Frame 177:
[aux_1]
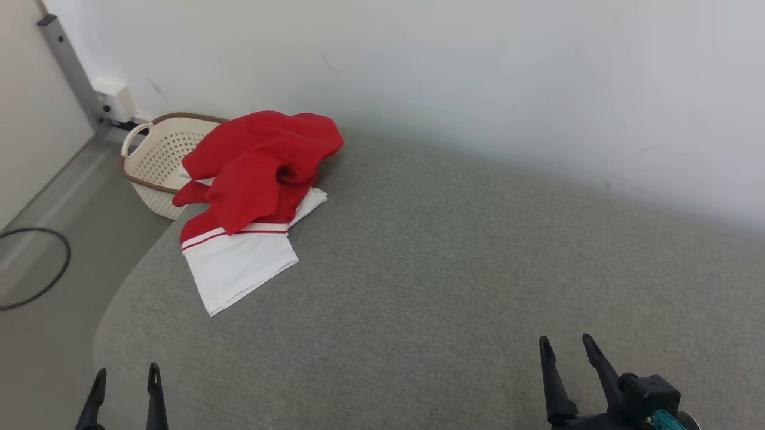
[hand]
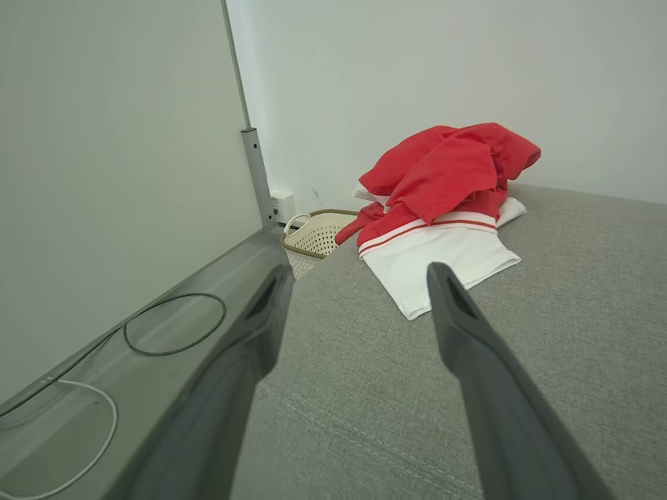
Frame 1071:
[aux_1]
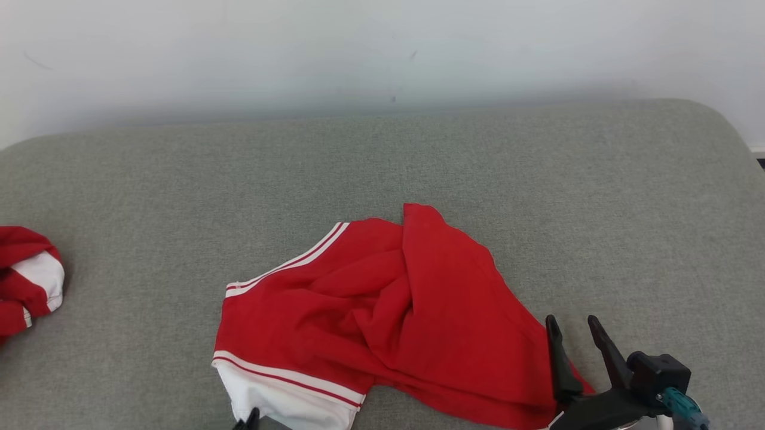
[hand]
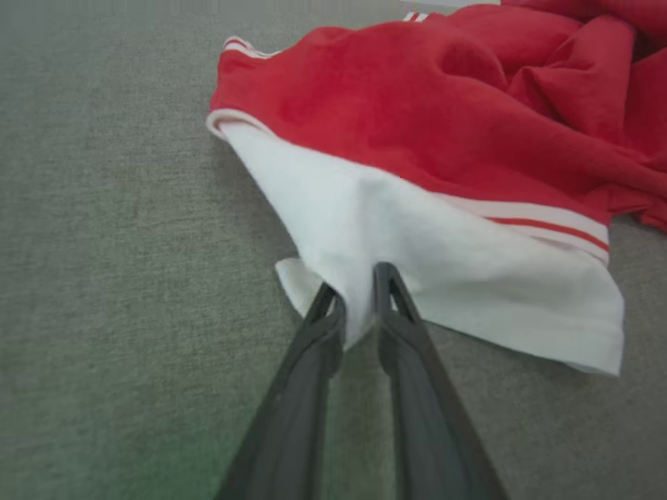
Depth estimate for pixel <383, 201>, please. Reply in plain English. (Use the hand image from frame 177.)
Pixel <383, 201> appears at a camera distance of 448 millimeters.

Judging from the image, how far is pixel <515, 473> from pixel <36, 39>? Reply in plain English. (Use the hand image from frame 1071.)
The real-world distance between pixel <515, 473> and pixel <36, 39> is approximately 286 millimeters.

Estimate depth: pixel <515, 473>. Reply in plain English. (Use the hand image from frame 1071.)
Judging by eye, pixel <515, 473> is 96 millimeters from the camera.

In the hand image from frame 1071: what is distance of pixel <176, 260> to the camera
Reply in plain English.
The image puts pixel <176, 260> at a depth of 109 millimeters.

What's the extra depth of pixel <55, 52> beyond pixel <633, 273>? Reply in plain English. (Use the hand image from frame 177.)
The additional distance from the camera to pixel <55, 52>, beyond pixel <633, 273>, is 258 millimeters.

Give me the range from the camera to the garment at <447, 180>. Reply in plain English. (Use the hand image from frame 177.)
Relative to the camera, the garment at <447, 180> sits at a depth of 331 millimeters.

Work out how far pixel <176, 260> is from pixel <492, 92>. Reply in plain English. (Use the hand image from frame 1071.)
distance from pixel <176, 260> to pixel <492, 92> is roughly 131 millimeters

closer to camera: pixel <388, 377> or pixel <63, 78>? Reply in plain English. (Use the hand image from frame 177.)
Depth-wise, of pixel <388, 377> and pixel <63, 78>, the nearer is pixel <388, 377>.

